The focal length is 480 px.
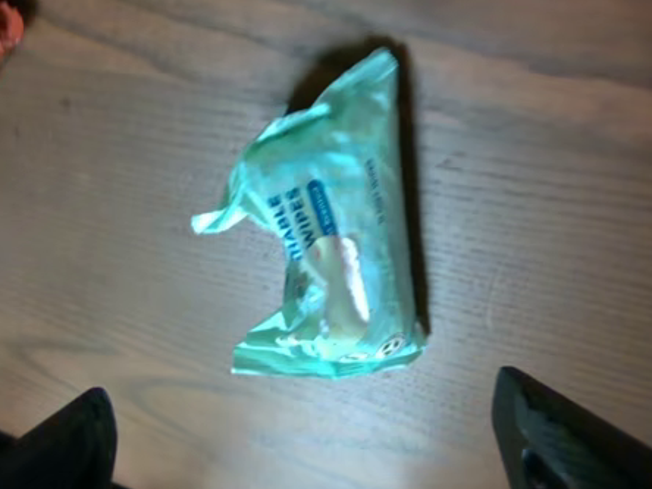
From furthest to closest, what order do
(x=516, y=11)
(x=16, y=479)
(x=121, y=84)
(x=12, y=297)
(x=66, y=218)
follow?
(x=12, y=297), (x=66, y=218), (x=121, y=84), (x=516, y=11), (x=16, y=479)

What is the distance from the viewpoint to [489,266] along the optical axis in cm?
18.5

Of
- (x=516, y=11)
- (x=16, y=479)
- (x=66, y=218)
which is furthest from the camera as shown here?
(x=66, y=218)

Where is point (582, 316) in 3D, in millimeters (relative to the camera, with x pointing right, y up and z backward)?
(96, -27, -187)

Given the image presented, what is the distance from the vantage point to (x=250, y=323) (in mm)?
242

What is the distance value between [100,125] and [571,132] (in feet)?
0.587

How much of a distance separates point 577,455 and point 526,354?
5.66 inches

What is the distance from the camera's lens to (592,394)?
20.7 cm

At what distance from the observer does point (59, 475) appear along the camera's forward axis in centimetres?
7.1

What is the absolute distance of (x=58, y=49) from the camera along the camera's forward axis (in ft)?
0.596

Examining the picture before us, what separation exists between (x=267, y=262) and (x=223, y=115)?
0.225 ft

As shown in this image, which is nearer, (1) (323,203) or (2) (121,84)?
(1) (323,203)

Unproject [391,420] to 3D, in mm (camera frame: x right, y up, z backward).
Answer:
(34, -93, -254)

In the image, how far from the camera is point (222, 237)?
0.703 ft

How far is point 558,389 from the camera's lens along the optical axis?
21.0 cm

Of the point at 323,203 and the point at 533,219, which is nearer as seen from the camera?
the point at 323,203

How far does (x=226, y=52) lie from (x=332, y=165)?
6.1 cm

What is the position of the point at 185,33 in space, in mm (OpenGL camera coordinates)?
(-50, 75, -165)

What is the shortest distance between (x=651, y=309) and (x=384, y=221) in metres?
0.104

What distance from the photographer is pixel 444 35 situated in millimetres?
145

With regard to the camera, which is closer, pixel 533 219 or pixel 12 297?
pixel 533 219

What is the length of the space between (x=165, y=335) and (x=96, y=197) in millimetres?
91

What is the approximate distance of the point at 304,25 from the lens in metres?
0.153
